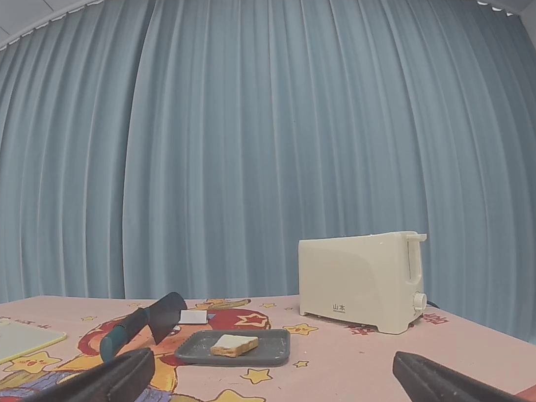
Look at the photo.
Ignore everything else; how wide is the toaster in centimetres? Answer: About 14.9 cm.
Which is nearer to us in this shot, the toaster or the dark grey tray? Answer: The dark grey tray is closer.
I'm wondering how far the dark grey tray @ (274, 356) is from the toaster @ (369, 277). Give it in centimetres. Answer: ~19.4 cm
